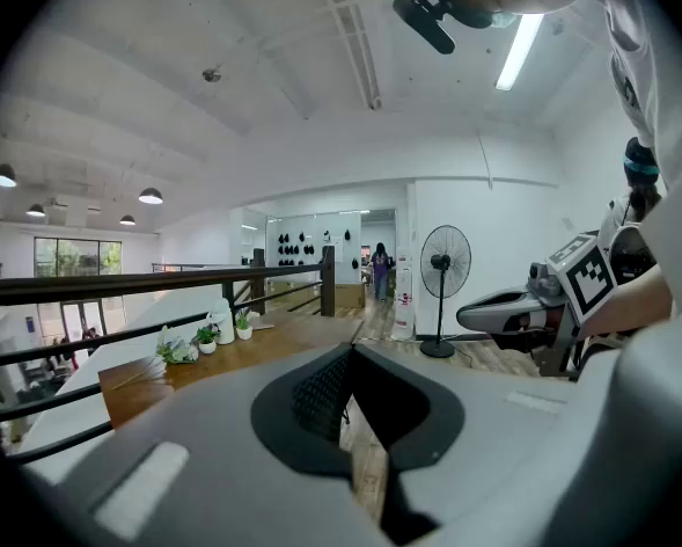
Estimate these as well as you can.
Q1. How far off is the table at (244, 345) from whoever took this picture?
A1. 0.64 m.

Q2. How far off is the point at (492, 165) from whoever took this picture?
A2. 1.62 m.

Q3. How far off is the point at (234, 159) from whoever took this picture?
A3. 2.89 m.

Q4. How far off is the white bottle at (222, 321) from whoever took this picture?
A4. 0.63 m.

Q5. How far off is the point at (482, 204) from whoever took this picture?
A5. 1.77 m.

Q6. How far off is the point at (349, 234) from whoever took this picture?
A6. 4.33 m.

